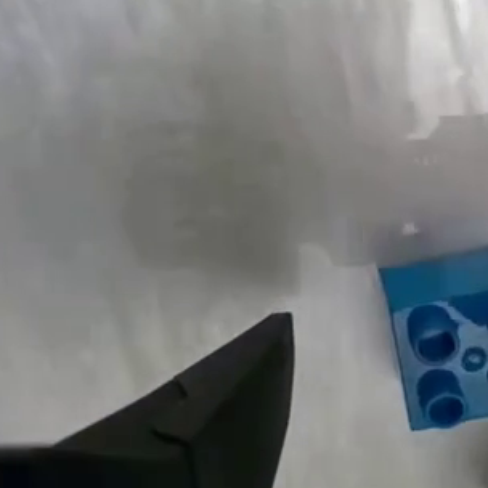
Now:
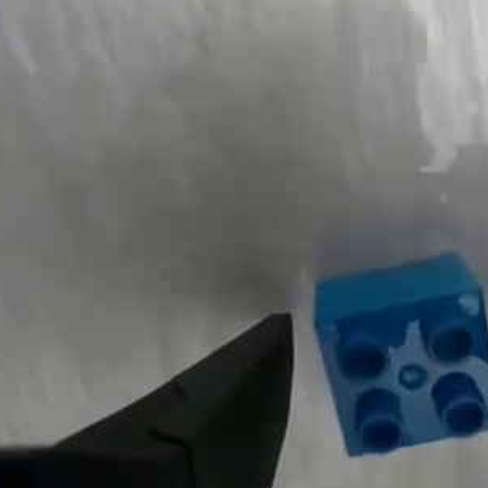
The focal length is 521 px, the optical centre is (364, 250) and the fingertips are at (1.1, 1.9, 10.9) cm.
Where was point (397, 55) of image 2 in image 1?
[380, 20]
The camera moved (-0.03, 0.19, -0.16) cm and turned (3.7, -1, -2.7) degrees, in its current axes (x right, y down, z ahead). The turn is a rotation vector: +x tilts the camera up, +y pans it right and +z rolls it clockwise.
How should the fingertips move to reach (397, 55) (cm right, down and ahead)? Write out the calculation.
In image 1: (380, 20)
Lens distortion: small
With the camera's turn undone = (380, 20) rotated by (-3.7, 1, 2.7) degrees = (398, 60)
Shift in y = 60 − 55 = 5 px, too small to triangulate
Depth ≈ 10.2 cm
Right of the camera = (x − centre x) × depth / focal length = (397 − 364) × 10.2 / 521 = 0.6 cm
Down from the camera = (y − centre y) × depth / focal length = (55 − 250) × 10.2 / 521 = -3.8 cm
From the fingertips = (right, down, depth) − fingertips = (0.6, -3.8, 10.2) − (1.1, 1.9, 10.9) = (-0.5, -5.7, -0.7) cm
Between the fingers? no
